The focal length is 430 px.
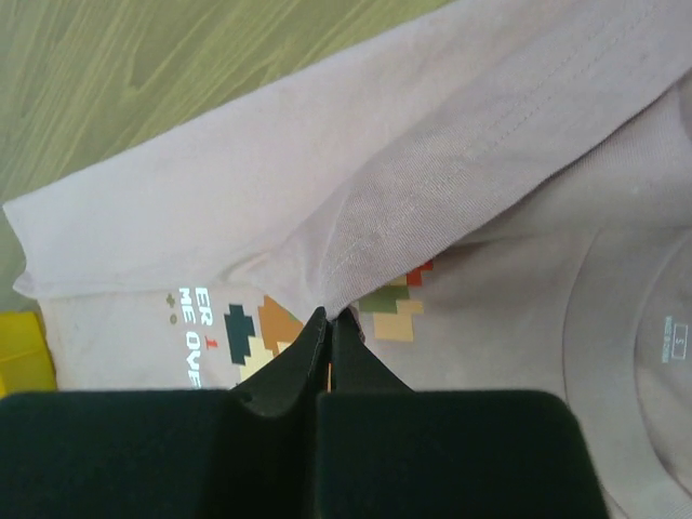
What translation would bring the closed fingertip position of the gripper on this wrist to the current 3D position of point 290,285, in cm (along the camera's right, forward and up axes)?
(-2.6, 8.2, 0.6)

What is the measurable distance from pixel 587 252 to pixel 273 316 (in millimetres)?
168

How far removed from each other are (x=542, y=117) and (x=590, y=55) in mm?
23

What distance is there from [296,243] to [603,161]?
14.1cm

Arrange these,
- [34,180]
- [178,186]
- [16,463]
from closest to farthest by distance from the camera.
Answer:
1. [16,463]
2. [178,186]
3. [34,180]

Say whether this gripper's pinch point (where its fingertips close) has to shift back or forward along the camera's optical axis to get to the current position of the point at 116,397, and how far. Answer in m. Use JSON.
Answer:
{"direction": "back", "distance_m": 0.115}

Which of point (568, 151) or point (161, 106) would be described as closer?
point (568, 151)

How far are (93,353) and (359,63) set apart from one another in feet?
1.25

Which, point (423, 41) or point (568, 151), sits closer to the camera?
point (568, 151)

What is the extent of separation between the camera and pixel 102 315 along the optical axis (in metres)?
0.39

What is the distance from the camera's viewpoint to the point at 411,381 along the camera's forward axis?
201 mm

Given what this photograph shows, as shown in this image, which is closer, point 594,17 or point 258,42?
point 594,17

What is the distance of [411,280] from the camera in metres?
0.19

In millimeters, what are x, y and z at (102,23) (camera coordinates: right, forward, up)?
(-182, 310, 176)

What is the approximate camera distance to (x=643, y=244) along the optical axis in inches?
5.47

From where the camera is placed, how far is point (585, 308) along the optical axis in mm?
152

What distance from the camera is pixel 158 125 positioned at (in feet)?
0.95

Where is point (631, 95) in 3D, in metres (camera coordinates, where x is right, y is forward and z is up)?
(0.089, 0.132, 0.052)

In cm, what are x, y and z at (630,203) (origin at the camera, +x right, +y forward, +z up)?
(9.2, 13.8, 1.9)

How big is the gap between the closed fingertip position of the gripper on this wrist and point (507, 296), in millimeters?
72

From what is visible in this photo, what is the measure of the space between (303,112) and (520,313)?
13.8 cm

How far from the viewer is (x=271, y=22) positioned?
0.22 metres

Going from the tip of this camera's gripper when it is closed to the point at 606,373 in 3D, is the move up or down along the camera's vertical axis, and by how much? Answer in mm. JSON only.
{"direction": "down", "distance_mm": 21}

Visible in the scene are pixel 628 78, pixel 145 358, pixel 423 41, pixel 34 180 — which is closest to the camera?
pixel 628 78

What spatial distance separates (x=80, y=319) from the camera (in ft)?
1.37

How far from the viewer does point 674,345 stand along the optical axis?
0.14m

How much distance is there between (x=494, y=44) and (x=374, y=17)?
0.06 meters
